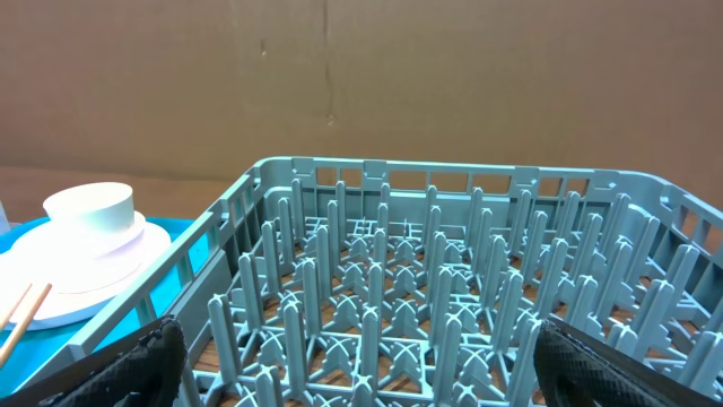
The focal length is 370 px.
**Question:** Relative to the camera, is the grey rack near x=452, y=182 nearer than pixel x=71, y=234? (Y/N)
**Answer:** N

**Question:** Judging from the image, how far is the grey rack near x=452, y=182 from pixel x=365, y=63? Tell me briefly.
**Answer:** The Euclidean distance from the grey rack near x=452, y=182 to pixel x=365, y=63 measures 21.8 centimeters.

**Question:** depth from camera for pixel x=112, y=284
Tell me briefly.
**Answer:** Looking through the camera, pixel x=112, y=284 is about 36.5 centimeters away.

